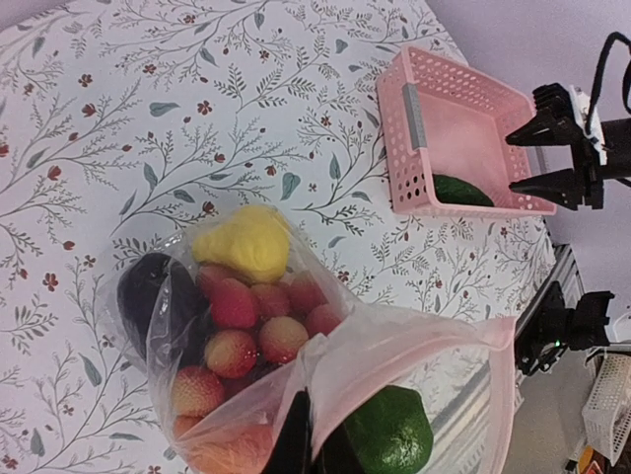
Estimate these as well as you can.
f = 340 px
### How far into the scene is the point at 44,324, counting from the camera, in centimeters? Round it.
24

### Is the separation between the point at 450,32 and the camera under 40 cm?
no

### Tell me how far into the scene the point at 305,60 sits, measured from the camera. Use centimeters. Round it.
39

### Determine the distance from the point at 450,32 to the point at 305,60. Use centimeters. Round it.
38

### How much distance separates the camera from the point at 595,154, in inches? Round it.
9

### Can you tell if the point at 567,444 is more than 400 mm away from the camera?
yes

